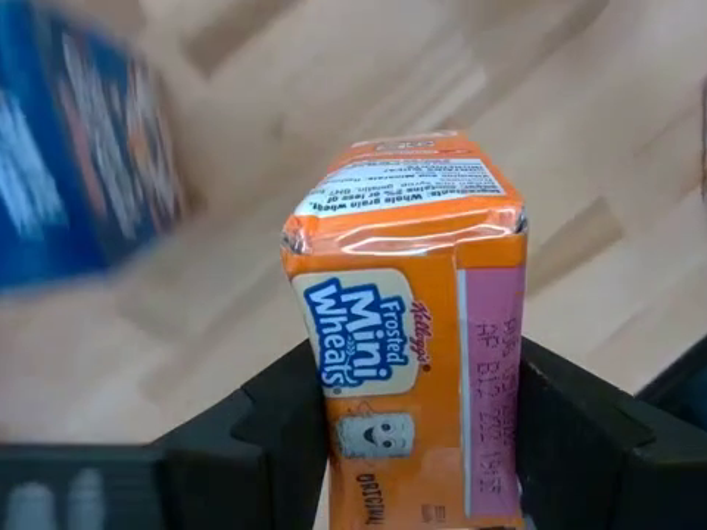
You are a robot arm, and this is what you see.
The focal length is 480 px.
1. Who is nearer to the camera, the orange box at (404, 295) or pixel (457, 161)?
orange box at (404, 295)
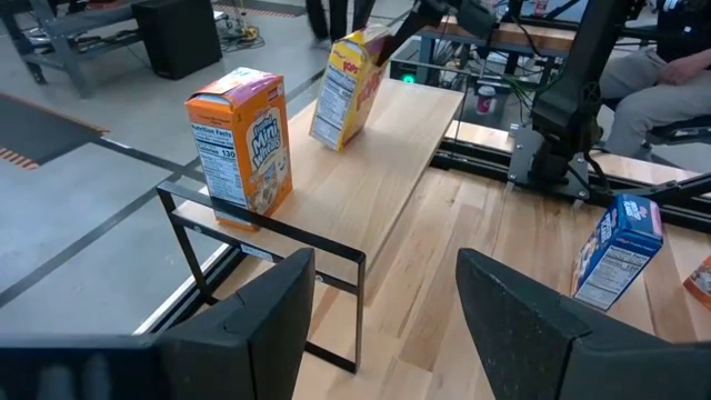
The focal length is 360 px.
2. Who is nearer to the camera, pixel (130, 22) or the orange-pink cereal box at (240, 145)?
orange-pink cereal box at (240, 145)
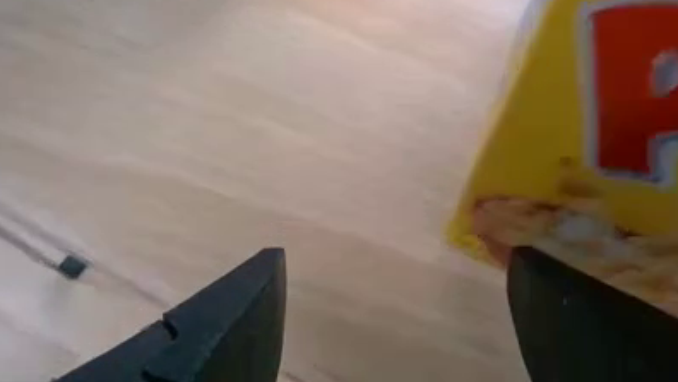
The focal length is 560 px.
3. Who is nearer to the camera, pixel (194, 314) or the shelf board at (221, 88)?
pixel (194, 314)
